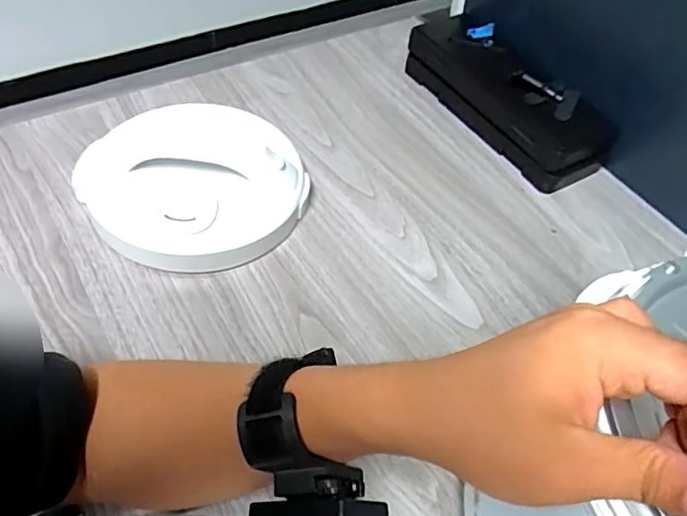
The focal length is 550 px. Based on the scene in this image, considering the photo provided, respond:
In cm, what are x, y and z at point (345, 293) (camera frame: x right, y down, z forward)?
(0.1, 3.1, 48.0)

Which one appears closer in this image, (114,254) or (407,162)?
(114,254)

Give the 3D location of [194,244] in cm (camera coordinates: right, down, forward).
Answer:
(-12.4, -1.1, 45.4)

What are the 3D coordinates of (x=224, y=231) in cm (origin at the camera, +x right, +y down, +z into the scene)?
(-10.1, -2.2, 46.4)

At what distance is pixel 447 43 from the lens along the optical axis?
656 millimetres

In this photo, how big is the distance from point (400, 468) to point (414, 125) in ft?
1.274

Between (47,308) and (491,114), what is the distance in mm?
492

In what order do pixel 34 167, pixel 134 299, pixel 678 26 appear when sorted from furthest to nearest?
pixel 678 26
pixel 34 167
pixel 134 299

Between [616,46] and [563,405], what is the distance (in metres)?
0.645

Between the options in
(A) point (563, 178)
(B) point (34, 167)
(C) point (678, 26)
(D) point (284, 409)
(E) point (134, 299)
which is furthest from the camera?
(C) point (678, 26)

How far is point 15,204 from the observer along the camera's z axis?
503mm

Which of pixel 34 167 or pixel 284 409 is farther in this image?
pixel 34 167

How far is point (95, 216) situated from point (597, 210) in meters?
0.486

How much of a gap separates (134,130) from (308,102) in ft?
0.645

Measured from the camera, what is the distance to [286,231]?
50.0cm

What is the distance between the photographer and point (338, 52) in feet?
2.285

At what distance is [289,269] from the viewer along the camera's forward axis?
49.1 cm

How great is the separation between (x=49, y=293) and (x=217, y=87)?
321mm

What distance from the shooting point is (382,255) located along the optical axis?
1.672 ft

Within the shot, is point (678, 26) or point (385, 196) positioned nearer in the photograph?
point (385, 196)

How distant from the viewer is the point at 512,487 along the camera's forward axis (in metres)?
0.191

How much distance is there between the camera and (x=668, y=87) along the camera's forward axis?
0.707 meters

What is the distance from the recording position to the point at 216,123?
20.93 inches
